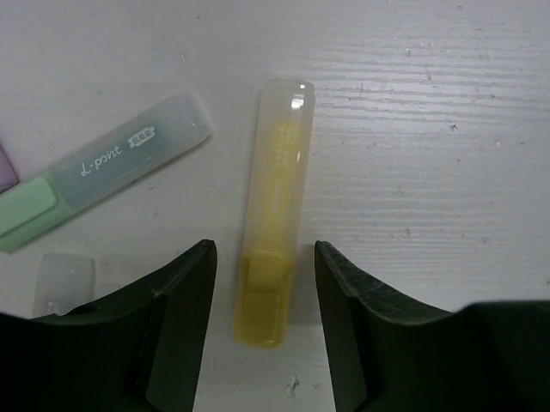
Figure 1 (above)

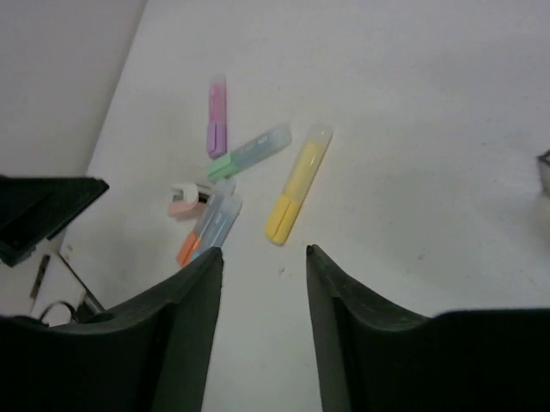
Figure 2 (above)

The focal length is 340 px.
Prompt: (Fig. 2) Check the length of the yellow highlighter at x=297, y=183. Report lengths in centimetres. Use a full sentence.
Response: Lengthwise, the yellow highlighter at x=297, y=183 comes in at around 12.2 cm.

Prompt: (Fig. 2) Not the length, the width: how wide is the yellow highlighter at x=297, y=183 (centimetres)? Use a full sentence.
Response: From the image, the width of the yellow highlighter at x=297, y=183 is estimated at 2.2 cm.

